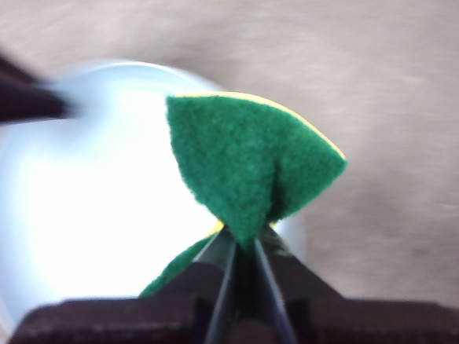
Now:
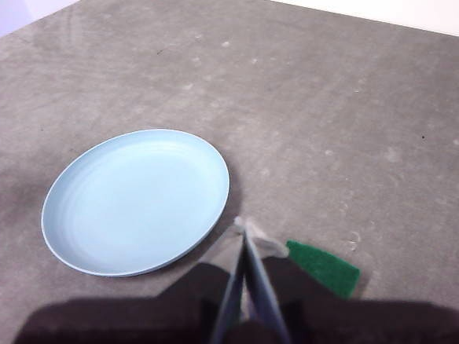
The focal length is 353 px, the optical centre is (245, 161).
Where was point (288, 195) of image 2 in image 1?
[362, 137]
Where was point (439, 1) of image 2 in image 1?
out of view
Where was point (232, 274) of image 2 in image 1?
on the gripper
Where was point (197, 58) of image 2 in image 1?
out of view
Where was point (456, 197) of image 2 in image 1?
out of view
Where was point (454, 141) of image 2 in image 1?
out of view
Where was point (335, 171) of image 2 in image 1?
[425, 102]
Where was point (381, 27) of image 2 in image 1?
out of view
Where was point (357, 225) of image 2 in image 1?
[454, 177]
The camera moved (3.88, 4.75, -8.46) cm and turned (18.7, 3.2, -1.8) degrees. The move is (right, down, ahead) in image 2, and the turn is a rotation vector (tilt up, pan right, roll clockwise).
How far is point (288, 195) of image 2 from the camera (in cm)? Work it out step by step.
In image 1: (362, 137)
Lens distortion: small
Corrected for the turn = (362, 137) rotated by (-18.7, -3.2, 1.8) degrees = (343, 257)
Disparity in y = 257 - 195 = 62 px
Pixels from centre = 257 - 161 = 96 px
Depth = (focal length * move down - pixels from centre * move ahead) / disparity = (353 * 4.75 - 96 * (-8.46)) / 62 = (1676.75 - (-812.16)) / 62 = 2488.91 / 62 = 40.1 cm
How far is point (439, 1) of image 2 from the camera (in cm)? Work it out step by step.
In image 1: out of view, so can't triangulate
Depth: about 59.5 cm
